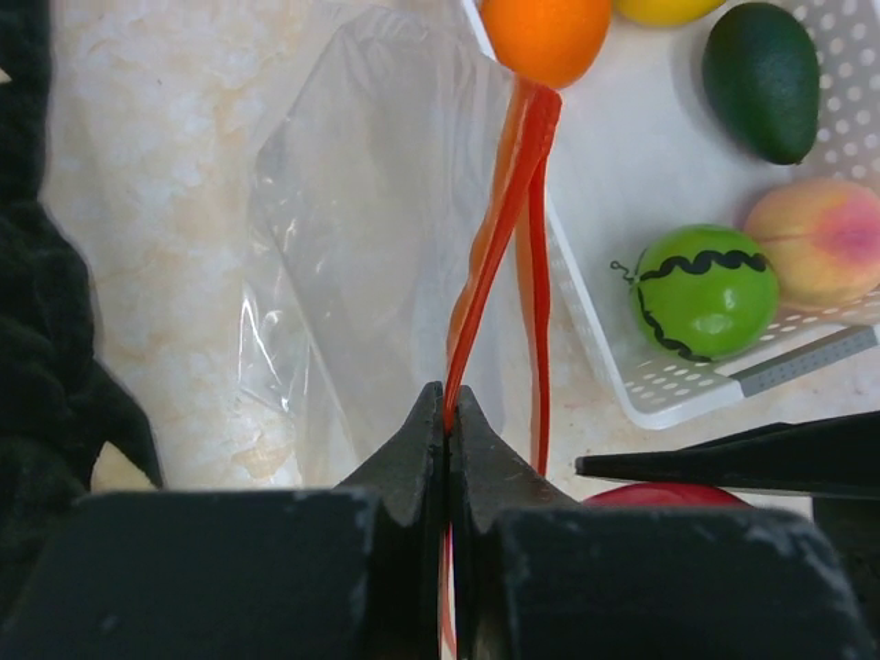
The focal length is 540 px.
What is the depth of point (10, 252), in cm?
32.1
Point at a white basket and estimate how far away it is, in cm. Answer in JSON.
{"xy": [646, 164], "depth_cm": 36.6}
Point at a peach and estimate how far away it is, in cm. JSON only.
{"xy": [817, 226], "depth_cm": 30.4}
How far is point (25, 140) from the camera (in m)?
0.347
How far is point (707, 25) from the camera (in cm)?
36.0
